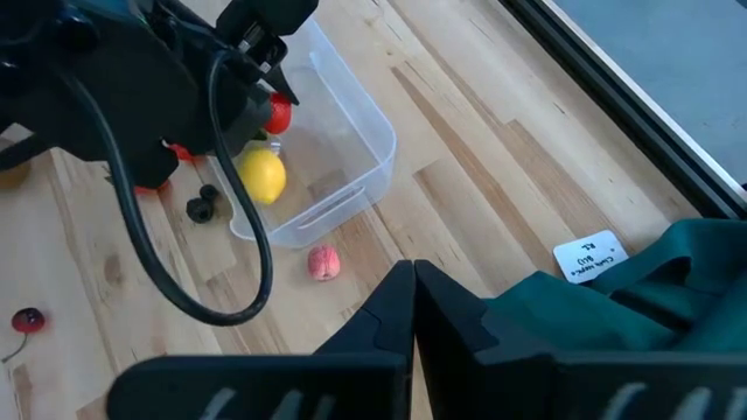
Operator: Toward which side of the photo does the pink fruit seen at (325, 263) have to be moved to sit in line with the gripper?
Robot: Right.
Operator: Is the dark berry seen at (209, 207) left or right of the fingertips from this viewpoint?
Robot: Left.
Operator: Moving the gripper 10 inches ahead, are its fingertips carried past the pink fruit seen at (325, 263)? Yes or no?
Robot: Yes.
